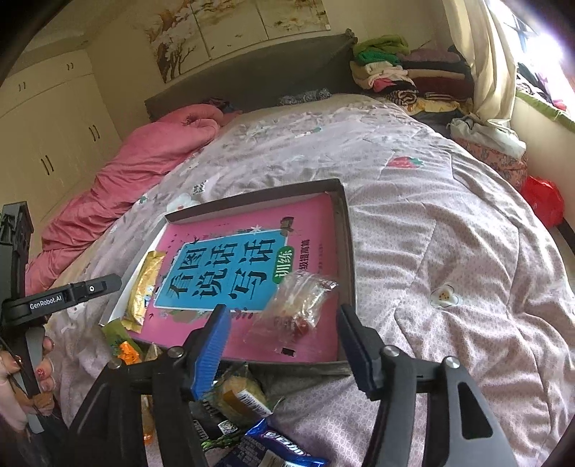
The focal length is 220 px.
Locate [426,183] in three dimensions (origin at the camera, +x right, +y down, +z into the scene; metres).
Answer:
(0.207, -0.099, 0.264)

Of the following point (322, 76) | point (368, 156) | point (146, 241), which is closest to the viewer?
point (146, 241)

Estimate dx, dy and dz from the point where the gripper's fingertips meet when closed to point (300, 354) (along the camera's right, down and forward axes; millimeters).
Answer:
(10, 37, 17)

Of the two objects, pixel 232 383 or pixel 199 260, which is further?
pixel 199 260

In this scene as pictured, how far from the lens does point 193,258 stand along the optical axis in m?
0.29

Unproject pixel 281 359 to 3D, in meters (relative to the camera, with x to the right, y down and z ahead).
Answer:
(-0.002, 0.079, 0.148)

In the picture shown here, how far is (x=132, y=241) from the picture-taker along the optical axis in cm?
37.6

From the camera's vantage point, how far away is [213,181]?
0.48 m

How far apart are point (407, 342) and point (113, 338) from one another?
0.977ft

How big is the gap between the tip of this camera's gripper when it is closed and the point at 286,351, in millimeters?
43

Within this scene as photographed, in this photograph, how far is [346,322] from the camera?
9.1 cm

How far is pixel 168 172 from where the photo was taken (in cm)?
75.3

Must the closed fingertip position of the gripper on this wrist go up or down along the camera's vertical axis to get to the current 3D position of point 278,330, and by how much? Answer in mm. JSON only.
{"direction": "down", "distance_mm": 22}

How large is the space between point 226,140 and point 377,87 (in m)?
1.16

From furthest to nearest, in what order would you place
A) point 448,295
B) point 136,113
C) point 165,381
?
point 136,113 → point 448,295 → point 165,381

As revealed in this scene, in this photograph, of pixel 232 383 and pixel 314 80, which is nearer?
pixel 232 383

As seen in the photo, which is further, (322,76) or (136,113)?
(136,113)

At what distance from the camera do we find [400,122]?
0.57 metres

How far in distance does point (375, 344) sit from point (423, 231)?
18.7cm

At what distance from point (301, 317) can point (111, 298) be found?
26.6 centimetres

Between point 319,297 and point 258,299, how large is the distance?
76 mm

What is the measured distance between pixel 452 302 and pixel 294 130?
0.68 meters

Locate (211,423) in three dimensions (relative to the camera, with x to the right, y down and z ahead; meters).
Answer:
(-0.055, 0.128, 0.119)

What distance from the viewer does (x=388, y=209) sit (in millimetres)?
248

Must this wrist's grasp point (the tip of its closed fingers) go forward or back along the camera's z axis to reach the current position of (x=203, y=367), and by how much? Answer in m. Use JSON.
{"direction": "back", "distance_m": 0.058}

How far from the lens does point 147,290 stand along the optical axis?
0.792 ft

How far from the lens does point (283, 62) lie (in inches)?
54.99
